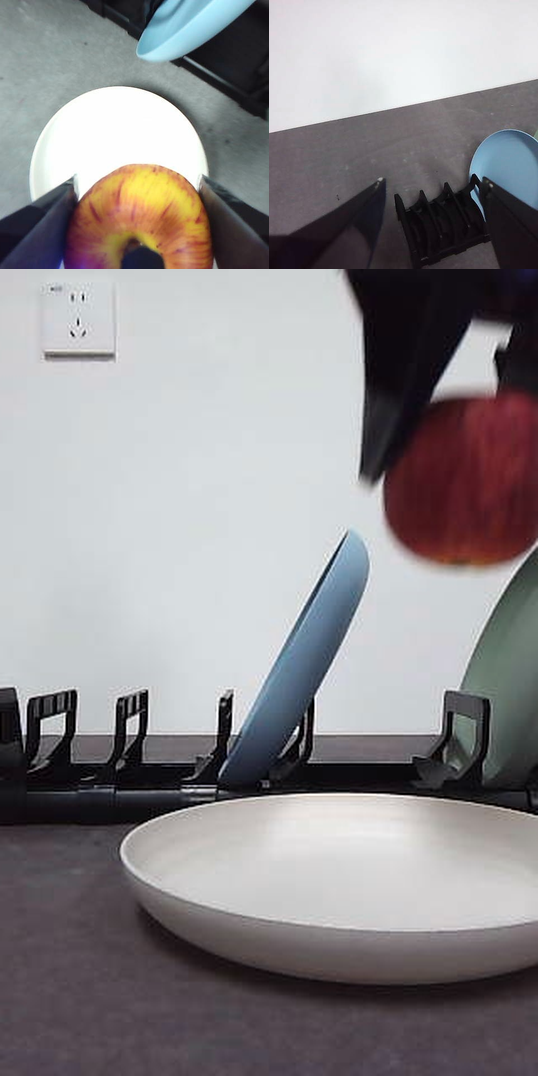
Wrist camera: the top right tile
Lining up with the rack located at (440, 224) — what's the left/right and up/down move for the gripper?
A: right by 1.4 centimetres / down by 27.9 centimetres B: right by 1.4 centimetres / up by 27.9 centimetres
A: right by 1.4 centimetres / down by 27.9 centimetres

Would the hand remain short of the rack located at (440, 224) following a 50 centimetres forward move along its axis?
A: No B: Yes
A: No

